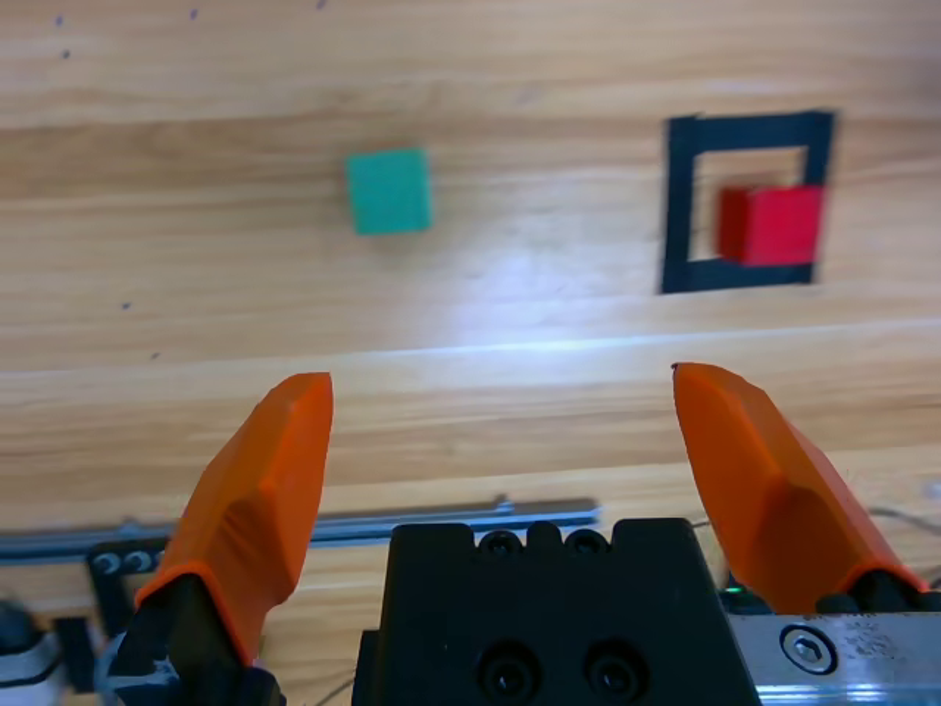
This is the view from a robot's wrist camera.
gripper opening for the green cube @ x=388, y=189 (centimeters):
4
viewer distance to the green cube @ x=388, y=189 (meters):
0.29
